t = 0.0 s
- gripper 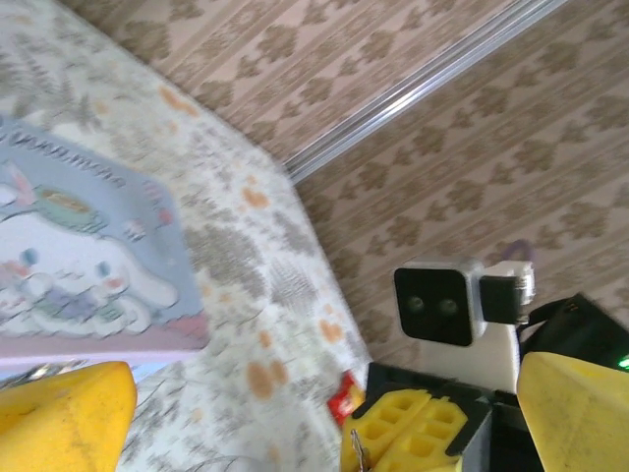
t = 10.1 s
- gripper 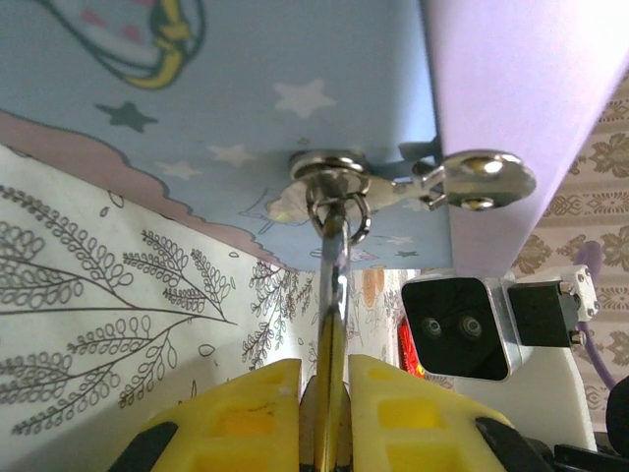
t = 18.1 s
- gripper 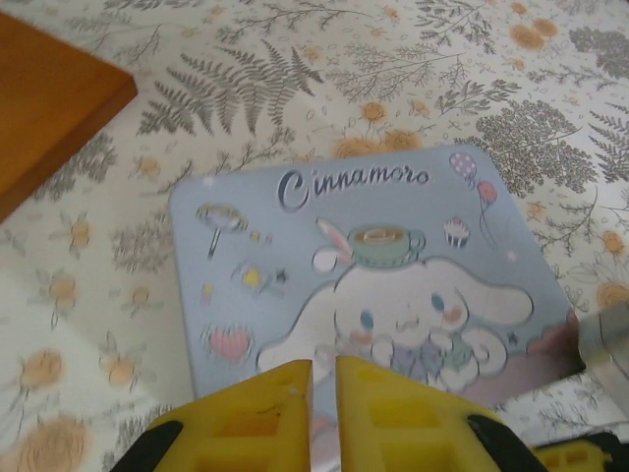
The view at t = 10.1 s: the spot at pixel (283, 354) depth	5 inches
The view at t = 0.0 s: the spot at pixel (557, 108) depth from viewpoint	27 inches
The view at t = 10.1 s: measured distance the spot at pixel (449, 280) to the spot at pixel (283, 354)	3 inches
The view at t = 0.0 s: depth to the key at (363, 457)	6 inches
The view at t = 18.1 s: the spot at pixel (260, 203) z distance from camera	7 inches
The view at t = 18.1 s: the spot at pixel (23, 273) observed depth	8 inches
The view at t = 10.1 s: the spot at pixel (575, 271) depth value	6 inches
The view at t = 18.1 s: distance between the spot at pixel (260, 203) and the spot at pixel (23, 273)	6 inches
